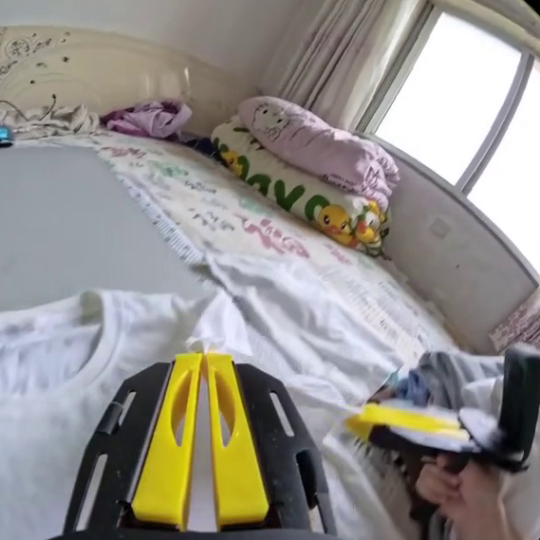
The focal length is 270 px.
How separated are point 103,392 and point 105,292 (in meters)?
0.117

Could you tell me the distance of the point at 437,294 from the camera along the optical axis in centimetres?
136.7

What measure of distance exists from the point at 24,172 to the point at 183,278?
56.5 cm

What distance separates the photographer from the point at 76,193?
1.573ft

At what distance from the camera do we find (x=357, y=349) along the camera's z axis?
1.439 feet

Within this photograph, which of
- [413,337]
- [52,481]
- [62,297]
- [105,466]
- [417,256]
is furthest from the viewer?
[417,256]

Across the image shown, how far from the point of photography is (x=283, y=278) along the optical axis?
1.584 feet

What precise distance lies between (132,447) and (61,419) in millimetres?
160

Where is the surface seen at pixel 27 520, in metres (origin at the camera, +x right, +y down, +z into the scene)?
(-0.151, 0.152, 0.066)

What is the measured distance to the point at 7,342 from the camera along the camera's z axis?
0.160m

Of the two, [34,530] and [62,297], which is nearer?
[34,530]

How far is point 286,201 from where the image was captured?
1.167 metres

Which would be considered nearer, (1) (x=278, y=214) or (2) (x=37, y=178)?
(2) (x=37, y=178)

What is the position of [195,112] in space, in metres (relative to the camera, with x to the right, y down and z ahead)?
(-0.436, -1.124, 1.702)

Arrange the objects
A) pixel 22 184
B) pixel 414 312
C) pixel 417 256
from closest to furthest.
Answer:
pixel 22 184
pixel 414 312
pixel 417 256

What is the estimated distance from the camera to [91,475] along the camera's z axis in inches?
1.78

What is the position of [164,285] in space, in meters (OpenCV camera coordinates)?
(-0.145, 0.017, 0.353)

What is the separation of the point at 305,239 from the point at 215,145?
90.4 cm

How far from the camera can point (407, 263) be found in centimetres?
148.2

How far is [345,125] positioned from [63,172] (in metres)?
1.589

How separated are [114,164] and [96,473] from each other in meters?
0.956

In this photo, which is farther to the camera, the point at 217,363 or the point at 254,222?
the point at 254,222

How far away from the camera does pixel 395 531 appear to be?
0.194 m
